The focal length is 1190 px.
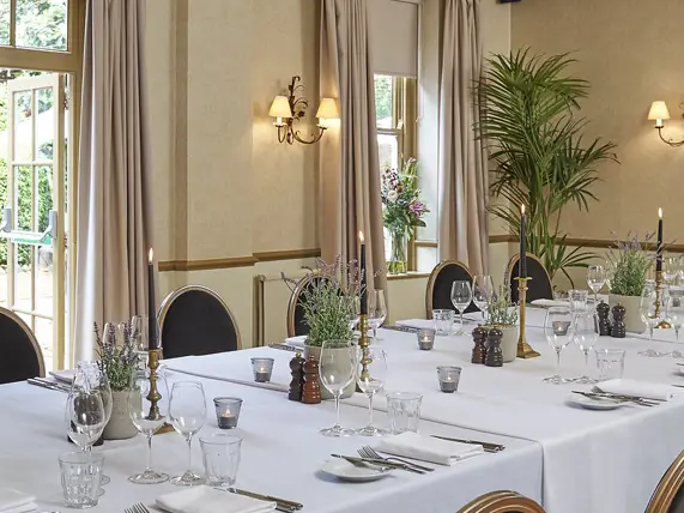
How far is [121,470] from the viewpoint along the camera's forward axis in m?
2.36

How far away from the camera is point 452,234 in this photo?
8.12m

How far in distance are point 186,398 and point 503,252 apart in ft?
21.1

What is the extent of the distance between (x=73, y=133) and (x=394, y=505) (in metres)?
4.39

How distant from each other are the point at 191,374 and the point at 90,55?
2935 millimetres

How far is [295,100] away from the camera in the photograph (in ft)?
23.3

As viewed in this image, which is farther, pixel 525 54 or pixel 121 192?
pixel 525 54

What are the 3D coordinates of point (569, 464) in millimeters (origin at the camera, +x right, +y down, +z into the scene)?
(512, 469, 2693)

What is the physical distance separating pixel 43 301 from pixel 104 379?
156 inches

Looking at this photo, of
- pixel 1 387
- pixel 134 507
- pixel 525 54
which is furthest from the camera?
pixel 525 54

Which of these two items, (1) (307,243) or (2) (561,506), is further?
(1) (307,243)

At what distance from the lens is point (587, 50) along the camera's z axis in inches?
335

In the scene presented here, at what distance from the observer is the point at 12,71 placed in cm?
629

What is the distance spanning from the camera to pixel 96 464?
83.8 inches

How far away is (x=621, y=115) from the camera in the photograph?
8378mm

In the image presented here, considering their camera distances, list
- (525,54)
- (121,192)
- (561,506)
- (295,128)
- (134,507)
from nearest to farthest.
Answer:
(134,507), (561,506), (121,192), (295,128), (525,54)

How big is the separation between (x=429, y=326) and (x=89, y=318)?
7.81 feet

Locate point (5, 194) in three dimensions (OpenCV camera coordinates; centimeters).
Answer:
(-185, -34, 646)

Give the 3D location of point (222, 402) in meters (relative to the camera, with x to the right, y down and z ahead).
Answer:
(-0.27, 0.32, 2.62)

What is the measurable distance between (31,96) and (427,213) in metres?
3.04

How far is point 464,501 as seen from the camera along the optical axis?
2.39 m

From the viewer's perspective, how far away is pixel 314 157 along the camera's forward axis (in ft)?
24.0

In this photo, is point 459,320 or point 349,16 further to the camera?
point 349,16
